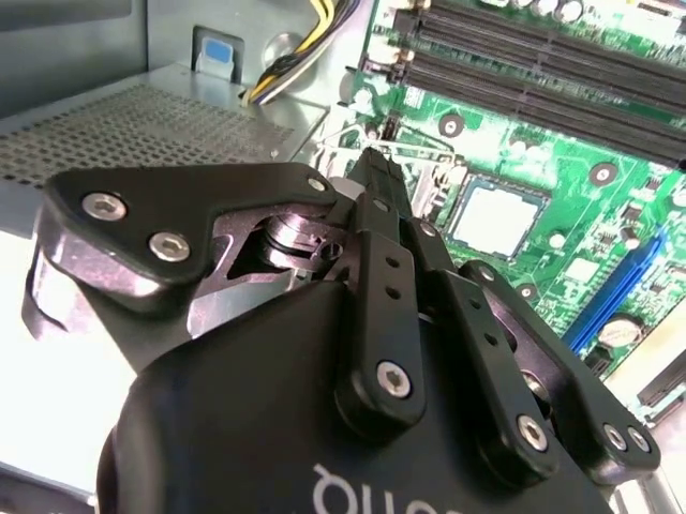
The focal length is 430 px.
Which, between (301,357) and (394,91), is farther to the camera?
(394,91)

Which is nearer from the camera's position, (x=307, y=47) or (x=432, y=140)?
(x=307, y=47)

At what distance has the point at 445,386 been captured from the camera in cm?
8.4

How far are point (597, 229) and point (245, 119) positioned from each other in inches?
7.08

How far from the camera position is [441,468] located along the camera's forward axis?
0.07 metres

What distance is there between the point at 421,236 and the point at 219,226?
65 mm

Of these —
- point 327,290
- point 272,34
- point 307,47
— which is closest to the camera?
point 327,290

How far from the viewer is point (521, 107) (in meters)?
0.18

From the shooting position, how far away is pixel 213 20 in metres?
0.20

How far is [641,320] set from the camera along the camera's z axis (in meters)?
0.23

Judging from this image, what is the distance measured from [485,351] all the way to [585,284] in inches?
7.11

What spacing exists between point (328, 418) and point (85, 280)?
0.152 ft

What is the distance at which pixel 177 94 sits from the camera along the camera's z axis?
0.611 feet

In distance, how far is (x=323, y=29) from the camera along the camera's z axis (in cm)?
16.7

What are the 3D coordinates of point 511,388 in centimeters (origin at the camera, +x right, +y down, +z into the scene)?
(3.2, 2.5, 7.9)

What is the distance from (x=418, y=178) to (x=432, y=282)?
114 millimetres

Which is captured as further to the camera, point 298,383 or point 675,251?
point 675,251

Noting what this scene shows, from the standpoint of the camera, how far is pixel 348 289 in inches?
3.62

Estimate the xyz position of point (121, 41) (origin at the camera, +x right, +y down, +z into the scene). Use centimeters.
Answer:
(-10.3, -10.1, 19.8)

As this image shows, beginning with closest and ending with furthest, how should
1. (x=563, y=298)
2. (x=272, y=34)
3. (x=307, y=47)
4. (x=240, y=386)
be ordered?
1. (x=240, y=386)
2. (x=307, y=47)
3. (x=272, y=34)
4. (x=563, y=298)

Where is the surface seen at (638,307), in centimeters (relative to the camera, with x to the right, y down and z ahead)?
(16.5, 2.9, 23.3)

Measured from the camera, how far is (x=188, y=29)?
206 millimetres

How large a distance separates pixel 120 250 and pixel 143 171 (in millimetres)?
23
